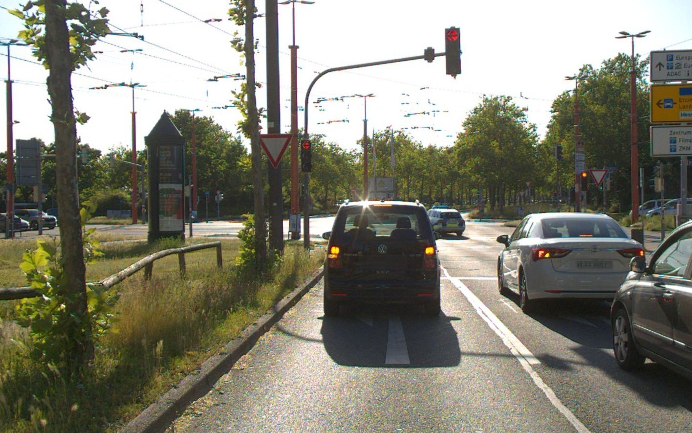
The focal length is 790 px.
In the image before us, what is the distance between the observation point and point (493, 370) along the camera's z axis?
7.69 meters

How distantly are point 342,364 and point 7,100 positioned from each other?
172 ft

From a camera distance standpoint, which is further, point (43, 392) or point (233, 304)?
point (233, 304)

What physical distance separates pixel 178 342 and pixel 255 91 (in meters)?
8.42

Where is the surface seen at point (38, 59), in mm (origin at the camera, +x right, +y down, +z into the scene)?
(-2541, -1241, 6678)

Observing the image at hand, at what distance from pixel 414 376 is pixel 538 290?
4.68 m

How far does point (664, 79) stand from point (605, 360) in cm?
1924

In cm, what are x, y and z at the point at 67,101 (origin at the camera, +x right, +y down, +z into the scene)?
(-229, -91, 663)

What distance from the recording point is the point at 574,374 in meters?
7.30

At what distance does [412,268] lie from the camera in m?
11.0

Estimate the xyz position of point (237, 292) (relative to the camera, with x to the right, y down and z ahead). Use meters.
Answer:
(-1.59, 1.07, 11.77)

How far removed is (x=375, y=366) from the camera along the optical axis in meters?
7.77

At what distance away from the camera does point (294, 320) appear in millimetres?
10903

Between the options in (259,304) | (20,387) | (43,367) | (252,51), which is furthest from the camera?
(252,51)

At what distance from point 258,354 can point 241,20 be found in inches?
342

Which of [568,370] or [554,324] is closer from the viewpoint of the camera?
[568,370]

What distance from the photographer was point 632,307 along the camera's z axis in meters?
7.64

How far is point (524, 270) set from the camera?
40.2 ft

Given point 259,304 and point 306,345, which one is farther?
point 259,304

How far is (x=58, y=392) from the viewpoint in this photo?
5946 mm

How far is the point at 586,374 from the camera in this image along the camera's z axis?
7288mm

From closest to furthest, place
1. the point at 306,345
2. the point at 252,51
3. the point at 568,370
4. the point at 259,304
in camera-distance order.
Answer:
the point at 568,370
the point at 306,345
the point at 259,304
the point at 252,51

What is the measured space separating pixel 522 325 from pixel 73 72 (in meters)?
6.41
